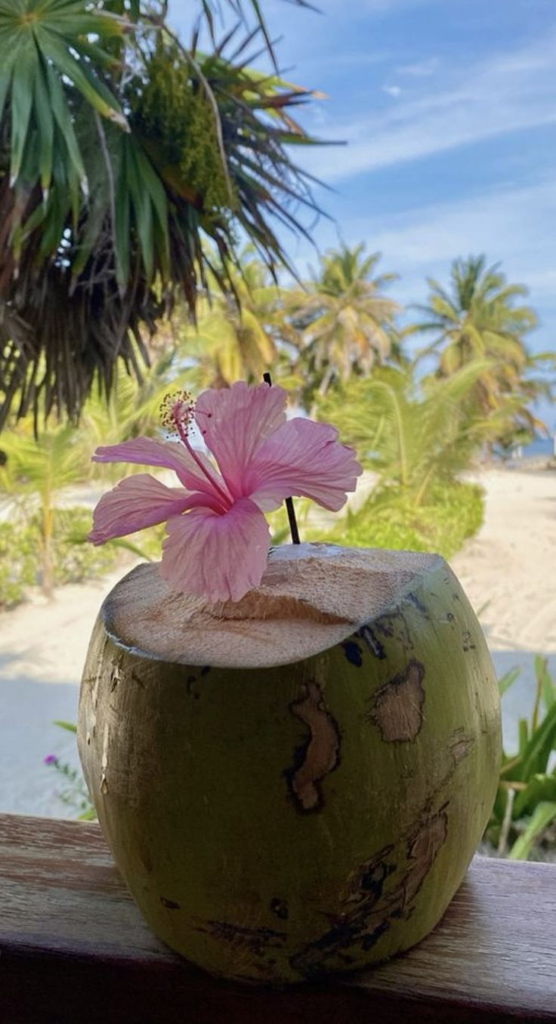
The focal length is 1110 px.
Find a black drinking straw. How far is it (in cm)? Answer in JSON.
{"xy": [288, 501], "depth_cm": 46.4}
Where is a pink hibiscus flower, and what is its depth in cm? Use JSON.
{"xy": [227, 491], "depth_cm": 43.4}
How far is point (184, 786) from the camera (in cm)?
38.6
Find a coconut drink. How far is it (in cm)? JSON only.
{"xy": [282, 713], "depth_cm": 37.9}
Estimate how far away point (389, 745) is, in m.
0.389
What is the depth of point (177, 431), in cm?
45.3
